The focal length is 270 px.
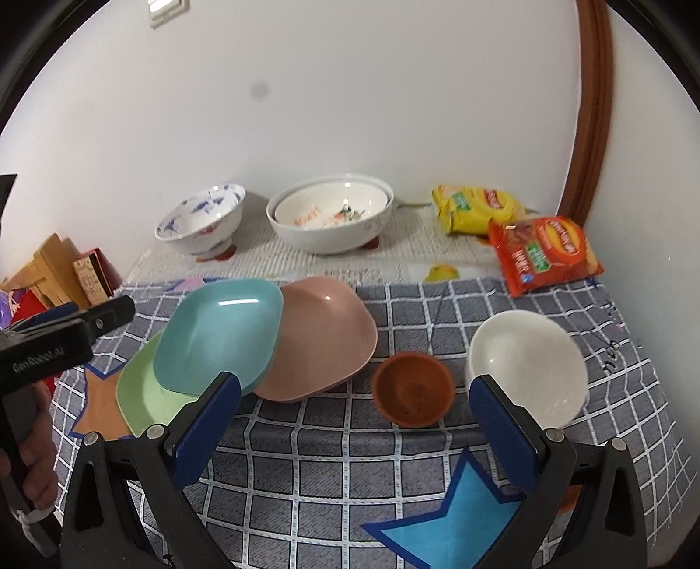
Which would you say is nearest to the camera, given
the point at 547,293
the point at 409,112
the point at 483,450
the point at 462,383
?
the point at 483,450

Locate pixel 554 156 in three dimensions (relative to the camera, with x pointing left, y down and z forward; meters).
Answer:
(-0.432, -0.309, 0.406)

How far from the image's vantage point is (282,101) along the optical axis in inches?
14.42

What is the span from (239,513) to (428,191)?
571 mm

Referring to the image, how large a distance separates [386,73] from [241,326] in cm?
44.8

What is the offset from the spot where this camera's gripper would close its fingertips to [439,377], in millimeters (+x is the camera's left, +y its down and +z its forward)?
(-74, 34, 96)

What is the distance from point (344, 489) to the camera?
18.3 cm

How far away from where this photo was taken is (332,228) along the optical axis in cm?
32.6

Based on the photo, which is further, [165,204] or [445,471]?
[165,204]

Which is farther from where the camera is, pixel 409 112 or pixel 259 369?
pixel 409 112

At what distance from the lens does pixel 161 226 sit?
388mm

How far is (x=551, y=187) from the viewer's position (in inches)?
18.04

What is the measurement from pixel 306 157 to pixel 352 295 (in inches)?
12.08

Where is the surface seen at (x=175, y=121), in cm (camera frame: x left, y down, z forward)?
(35.6, -34.9, 35.6)

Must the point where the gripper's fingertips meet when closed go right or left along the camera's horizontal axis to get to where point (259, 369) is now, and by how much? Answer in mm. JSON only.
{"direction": "left", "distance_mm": 80}

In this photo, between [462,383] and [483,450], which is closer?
[483,450]

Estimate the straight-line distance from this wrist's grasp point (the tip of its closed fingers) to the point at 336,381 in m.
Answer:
0.104

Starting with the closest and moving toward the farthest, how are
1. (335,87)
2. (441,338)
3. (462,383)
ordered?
(462,383) < (441,338) < (335,87)

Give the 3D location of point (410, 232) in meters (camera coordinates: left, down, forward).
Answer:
(-0.090, -0.109, 0.430)

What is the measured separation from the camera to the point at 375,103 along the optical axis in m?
0.375

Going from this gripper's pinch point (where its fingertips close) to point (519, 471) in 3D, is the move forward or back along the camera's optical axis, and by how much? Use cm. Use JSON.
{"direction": "back", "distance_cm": 6.8}

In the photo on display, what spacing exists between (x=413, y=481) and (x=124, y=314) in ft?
0.820

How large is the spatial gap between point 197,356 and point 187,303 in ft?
0.224

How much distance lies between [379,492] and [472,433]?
0.315 ft

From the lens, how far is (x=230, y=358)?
24.6 centimetres

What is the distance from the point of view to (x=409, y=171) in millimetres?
464

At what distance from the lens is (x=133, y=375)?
243 mm
